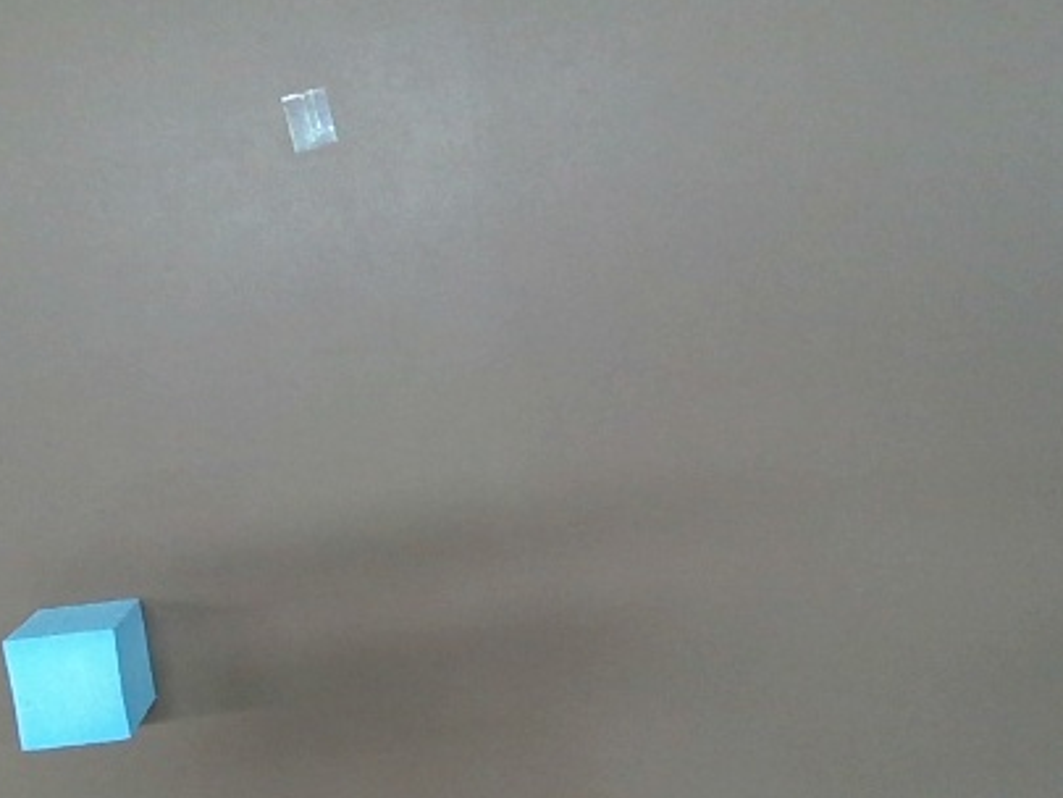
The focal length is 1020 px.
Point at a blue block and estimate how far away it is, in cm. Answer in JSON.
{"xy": [74, 678], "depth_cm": 53.2}
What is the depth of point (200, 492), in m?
0.58
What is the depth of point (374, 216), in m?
0.55
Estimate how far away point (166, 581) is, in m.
0.58
